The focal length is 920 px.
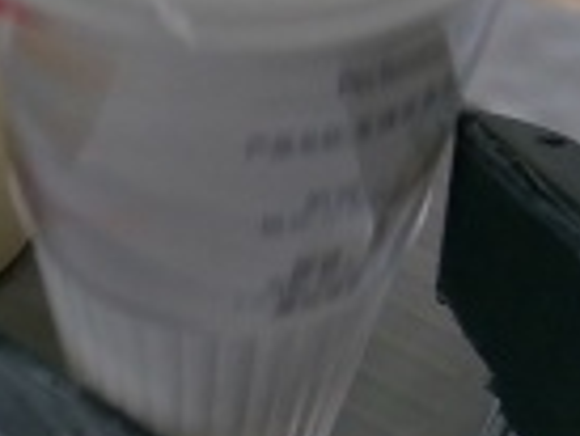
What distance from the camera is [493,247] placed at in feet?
0.32

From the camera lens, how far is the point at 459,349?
242mm

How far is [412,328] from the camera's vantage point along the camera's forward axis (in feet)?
0.80

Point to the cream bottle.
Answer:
(243, 44)

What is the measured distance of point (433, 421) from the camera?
232 millimetres

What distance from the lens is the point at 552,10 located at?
241 millimetres

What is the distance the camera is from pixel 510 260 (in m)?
0.10

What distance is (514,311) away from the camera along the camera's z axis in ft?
0.31

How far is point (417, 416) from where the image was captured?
232 mm
